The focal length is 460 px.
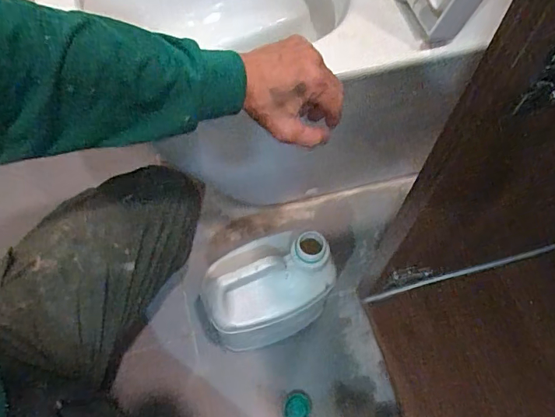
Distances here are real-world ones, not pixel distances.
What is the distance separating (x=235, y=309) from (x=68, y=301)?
0.20 meters

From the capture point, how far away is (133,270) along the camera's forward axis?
1.907ft

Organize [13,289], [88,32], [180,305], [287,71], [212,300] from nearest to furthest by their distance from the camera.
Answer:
[88,32] < [287,71] < [13,289] < [212,300] < [180,305]

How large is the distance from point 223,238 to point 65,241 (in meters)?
0.34

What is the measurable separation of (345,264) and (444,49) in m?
0.42

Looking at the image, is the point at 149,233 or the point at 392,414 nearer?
the point at 149,233

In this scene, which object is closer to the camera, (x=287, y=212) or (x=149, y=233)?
(x=149, y=233)

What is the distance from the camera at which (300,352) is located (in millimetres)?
766

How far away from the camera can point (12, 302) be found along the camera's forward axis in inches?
20.11

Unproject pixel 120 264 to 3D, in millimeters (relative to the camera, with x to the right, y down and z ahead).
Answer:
(-197, 71, 575)

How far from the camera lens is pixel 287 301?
0.59 metres

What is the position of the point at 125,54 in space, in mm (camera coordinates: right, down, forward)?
(-127, -129, 385)

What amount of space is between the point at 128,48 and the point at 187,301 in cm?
52.0

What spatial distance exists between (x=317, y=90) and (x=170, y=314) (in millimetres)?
518

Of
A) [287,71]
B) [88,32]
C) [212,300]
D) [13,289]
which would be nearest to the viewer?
[88,32]

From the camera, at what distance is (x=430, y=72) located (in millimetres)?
609

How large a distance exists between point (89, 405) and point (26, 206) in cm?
46.8

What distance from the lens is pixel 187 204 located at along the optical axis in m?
0.66

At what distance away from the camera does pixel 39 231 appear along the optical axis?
55.9cm

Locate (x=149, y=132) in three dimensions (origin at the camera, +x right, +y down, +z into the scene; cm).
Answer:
(-12.1, -7.2, 43.7)

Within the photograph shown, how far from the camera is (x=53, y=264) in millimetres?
545

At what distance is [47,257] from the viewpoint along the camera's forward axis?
1.787 ft

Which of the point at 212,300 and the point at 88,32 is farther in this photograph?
the point at 212,300
